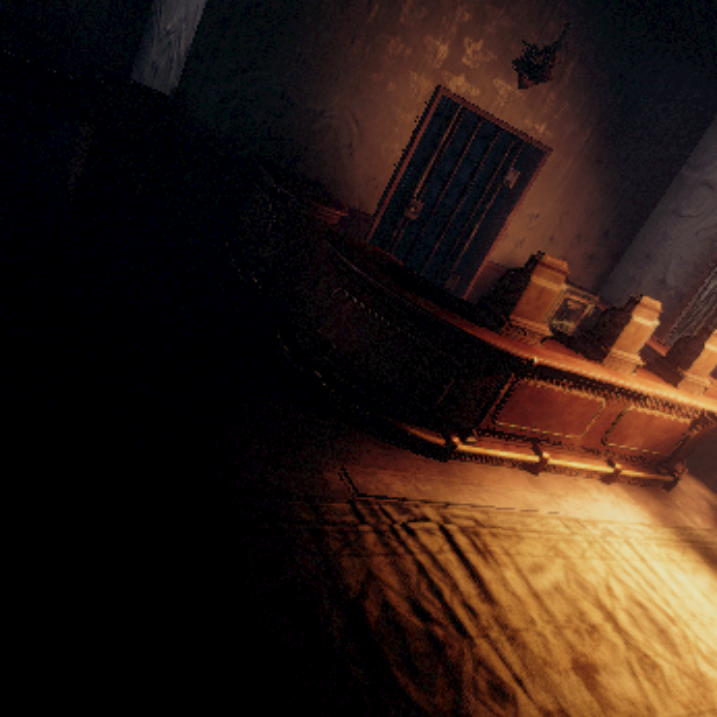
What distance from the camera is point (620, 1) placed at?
6.72 m

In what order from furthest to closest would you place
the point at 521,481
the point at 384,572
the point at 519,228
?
1. the point at 519,228
2. the point at 521,481
3. the point at 384,572

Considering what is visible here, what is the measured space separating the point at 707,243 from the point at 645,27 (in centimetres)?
252

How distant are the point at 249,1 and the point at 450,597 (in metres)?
4.77

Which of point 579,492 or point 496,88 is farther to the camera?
point 496,88

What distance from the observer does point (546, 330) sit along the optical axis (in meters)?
4.82

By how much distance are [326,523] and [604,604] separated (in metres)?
1.90

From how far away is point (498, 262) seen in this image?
26.1ft

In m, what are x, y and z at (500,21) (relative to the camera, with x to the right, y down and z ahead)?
(1.35, -3.16, 6.34)

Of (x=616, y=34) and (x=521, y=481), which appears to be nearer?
(x=521, y=481)

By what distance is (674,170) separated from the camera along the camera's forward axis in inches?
326

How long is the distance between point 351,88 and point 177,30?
62.1 inches

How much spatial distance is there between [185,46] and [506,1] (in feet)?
9.78

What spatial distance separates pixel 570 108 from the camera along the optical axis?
7182 mm

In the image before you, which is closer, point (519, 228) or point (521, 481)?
point (521, 481)

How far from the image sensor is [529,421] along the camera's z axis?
16.7 feet

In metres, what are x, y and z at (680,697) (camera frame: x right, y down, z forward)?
(1.79, 1.88, 3.58)

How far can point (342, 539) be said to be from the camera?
3439 mm

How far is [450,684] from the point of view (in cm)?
288

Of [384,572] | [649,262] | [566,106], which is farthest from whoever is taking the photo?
[649,262]

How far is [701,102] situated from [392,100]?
4046 millimetres

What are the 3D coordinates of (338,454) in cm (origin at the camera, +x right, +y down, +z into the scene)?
(-12, 62, 424)

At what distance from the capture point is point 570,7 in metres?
6.55
